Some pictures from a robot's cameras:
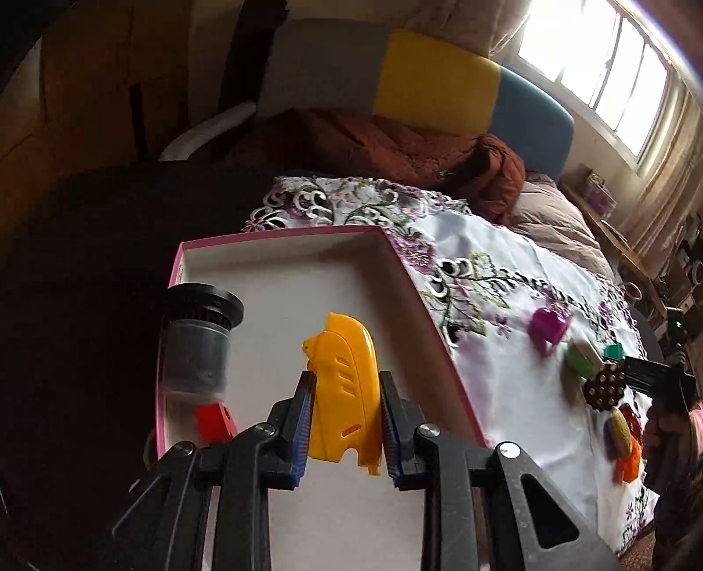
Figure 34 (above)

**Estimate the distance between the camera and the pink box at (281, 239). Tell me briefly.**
Depth: 23.2 cm.

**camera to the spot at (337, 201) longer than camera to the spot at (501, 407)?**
yes

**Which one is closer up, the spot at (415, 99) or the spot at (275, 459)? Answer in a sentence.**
The spot at (275, 459) sits closer.

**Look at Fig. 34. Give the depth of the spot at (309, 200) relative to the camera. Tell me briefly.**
Close to 29.8 cm.

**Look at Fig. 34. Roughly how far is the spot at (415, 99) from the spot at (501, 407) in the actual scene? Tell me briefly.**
Looks like 86.0 cm.

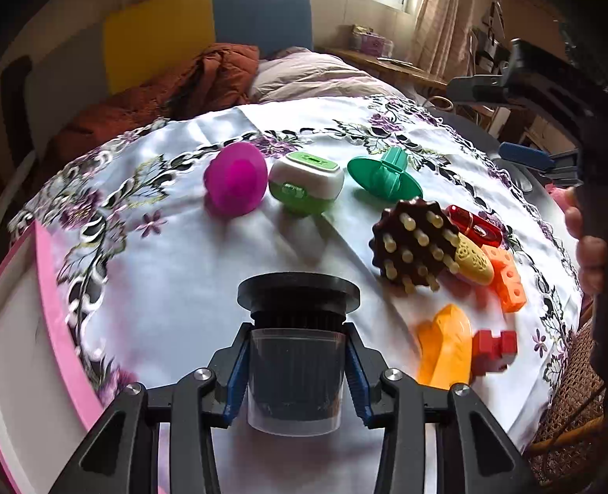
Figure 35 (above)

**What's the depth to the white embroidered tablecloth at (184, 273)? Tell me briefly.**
Somewhere near 15.1 cm.

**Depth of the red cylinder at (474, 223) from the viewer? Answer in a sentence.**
It's about 19.4 cm away.

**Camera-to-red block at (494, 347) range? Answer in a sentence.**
It's 10.0 cm away.

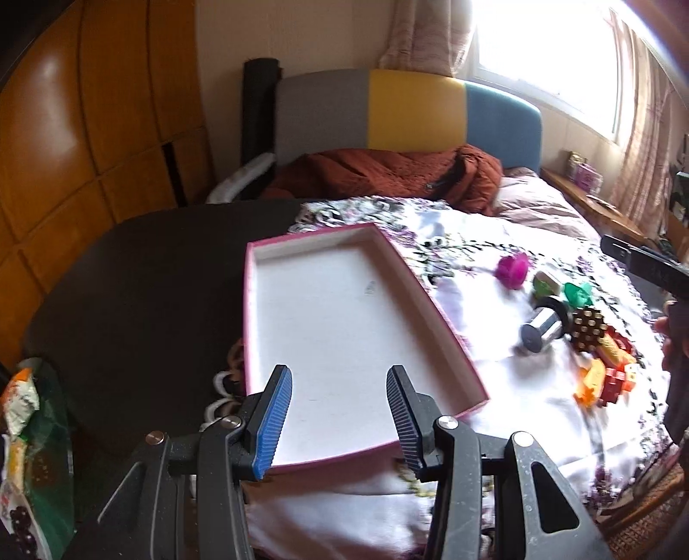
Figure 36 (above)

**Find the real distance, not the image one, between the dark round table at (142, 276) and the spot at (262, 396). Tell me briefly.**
44.5 cm

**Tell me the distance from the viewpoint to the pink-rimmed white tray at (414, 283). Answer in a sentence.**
The camera is 29.8 cm from the pink-rimmed white tray at (414, 283).

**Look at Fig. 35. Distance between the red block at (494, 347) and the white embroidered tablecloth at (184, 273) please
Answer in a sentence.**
I'd say 20.6 cm.

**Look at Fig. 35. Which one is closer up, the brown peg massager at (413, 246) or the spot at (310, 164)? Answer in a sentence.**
The brown peg massager at (413, 246) is closer to the camera.

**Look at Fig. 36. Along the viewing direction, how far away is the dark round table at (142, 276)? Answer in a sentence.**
Its depth is about 38.2 cm.

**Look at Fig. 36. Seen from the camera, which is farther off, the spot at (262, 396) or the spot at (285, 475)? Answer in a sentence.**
The spot at (285, 475) sits farther back.

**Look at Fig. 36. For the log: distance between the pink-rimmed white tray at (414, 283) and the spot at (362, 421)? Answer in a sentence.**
I'd say 16.6 cm.

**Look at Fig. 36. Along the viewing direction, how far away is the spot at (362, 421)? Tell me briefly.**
Looks like 21.1 cm.

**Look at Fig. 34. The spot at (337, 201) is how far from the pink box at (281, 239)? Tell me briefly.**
About 11.2 cm.

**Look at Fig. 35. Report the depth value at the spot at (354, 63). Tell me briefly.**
About 78.4 cm from the camera.

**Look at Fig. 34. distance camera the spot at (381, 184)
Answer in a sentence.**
The spot at (381, 184) sits about 33.9 cm away.

